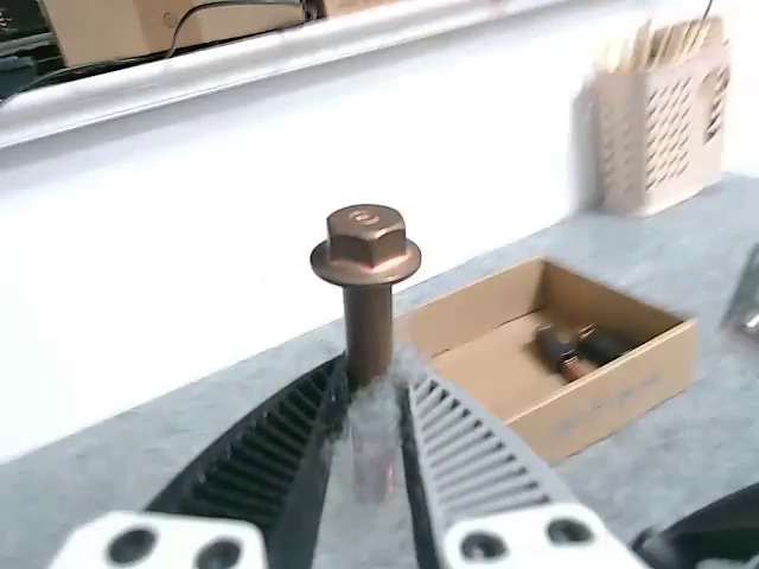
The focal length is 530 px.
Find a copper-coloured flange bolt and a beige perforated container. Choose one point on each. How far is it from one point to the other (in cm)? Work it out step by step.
Copper-coloured flange bolt: pixel (368, 255), depth: about 10.2 cm
Beige perforated container: pixel (659, 112), depth: about 58.5 cm
Offset across the image: about 35.7 cm
Depth offset = 58.5 - 10.2 = 48.3 cm
Distance = sqrt(offset across the image^2 + depth offset^2) = sqrt(35.7^2 + 48.3^2) = 60.1 cm
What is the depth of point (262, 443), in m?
0.100
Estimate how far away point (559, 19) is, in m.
0.576
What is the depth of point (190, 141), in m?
0.441
